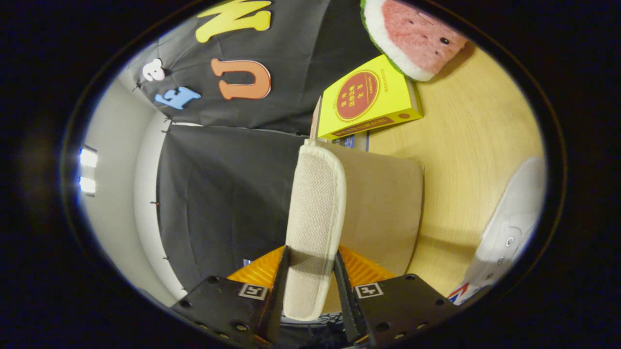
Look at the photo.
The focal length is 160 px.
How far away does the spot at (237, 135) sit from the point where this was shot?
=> The camera is 93.8 cm from the spot at (237, 135).
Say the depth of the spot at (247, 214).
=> The spot at (247, 214) sits about 90.7 cm away.
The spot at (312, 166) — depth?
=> About 12.5 cm.
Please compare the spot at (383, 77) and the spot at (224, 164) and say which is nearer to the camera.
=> Should be the spot at (383, 77).
